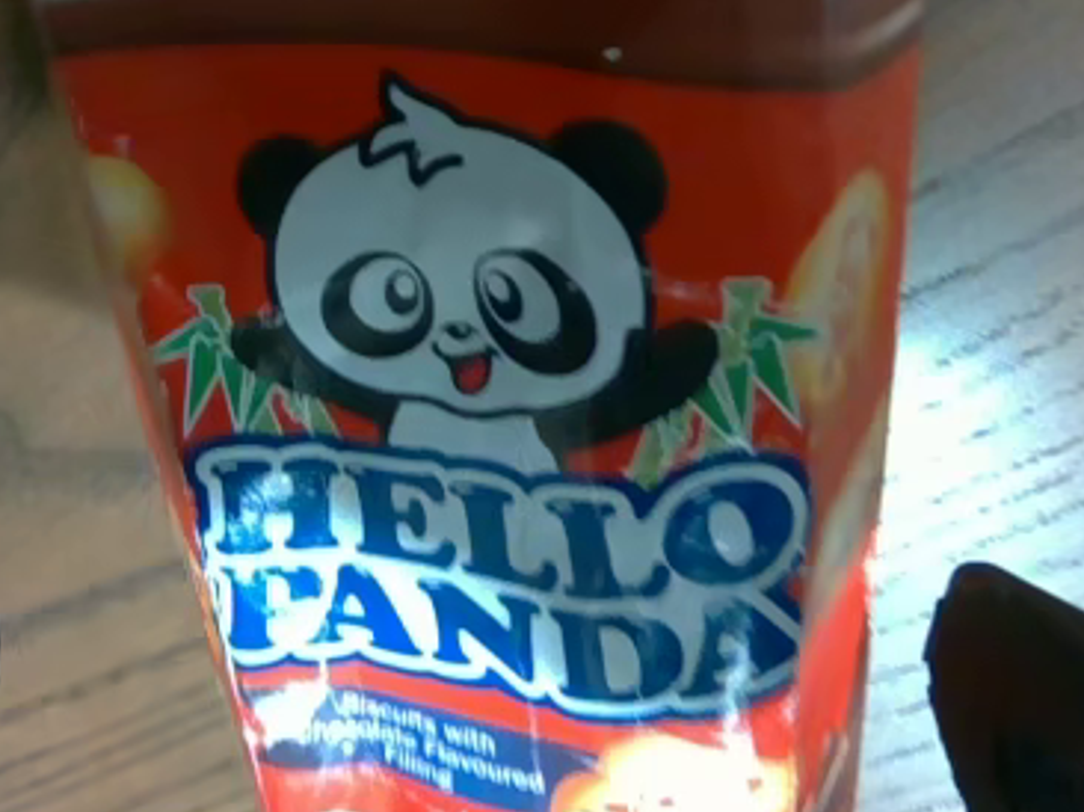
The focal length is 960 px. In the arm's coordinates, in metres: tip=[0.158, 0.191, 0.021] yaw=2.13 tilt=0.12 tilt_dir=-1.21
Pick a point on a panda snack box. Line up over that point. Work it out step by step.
Panda snack box: pixel (478, 10)
Spot straight below the gripper: (456, 641)
Error right in the image ≈ 0.003 m
Error up in the image ≈ 0.061 m
Image right, in the arm's axes = (cos(yaw), sin(yaw)) = (cos(2.13), sin(2.13)) = (-0.531, 0.848)
Image up, in the arm's axes = (-sin(yaw), cos(yaw)) = (-0.848, -0.531)
Move = error right × image right + error up × image up = 0.003 × (-0.531, 0.848) + 0.061 × (-0.848, -0.531) = (-0.053, -0.030) m
Target = tip + move = (0.158, 0.191) + (-0.053, -0.030) = (0.105, 0.161) m
Length of the move = √((-0.053)² + (-0.030)²) = 0.061 m
Lined up before moving (within 0.02 m)? 0.061 ≥ 0.02, so no
